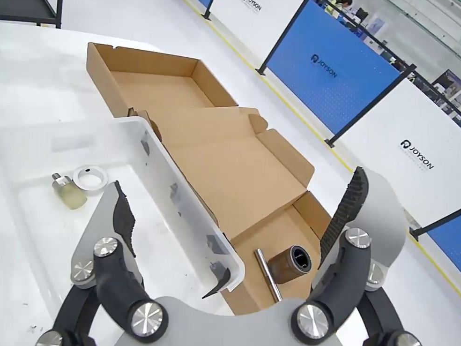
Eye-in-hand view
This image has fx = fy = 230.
| width of the dark cylindrical bushing located at column 292, row 263 | 4.9 cm |
| real length of the dark cylindrical bushing located at column 292, row 263 | 7.5 cm |
| the thin metal rod located at column 259, row 254 distance from lens | 43.2 cm |
